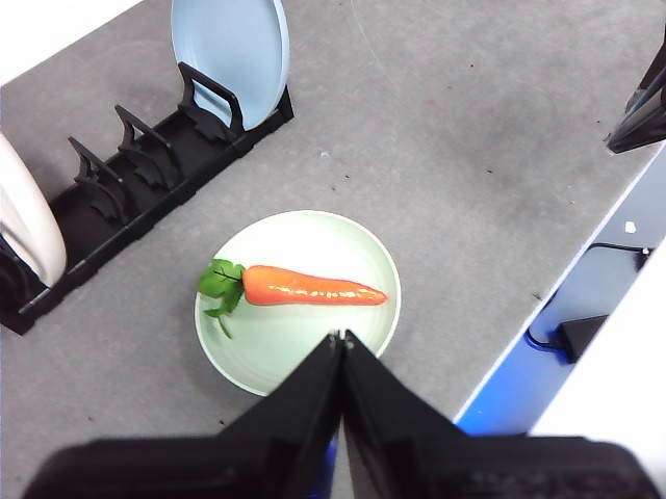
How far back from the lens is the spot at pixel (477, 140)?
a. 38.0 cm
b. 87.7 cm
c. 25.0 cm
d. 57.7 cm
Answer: d
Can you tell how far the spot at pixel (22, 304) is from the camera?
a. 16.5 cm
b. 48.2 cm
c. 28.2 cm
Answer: b
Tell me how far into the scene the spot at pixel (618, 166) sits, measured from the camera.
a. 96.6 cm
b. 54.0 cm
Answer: b
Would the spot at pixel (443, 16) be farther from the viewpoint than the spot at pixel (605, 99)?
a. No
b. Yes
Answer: b
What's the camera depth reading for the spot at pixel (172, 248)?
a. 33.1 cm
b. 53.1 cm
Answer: b
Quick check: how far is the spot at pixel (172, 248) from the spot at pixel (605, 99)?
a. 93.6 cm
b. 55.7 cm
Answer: b
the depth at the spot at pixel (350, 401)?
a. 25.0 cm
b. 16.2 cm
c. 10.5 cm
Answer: c
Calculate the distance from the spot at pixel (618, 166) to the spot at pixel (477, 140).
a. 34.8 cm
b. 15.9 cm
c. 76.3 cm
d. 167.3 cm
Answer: b
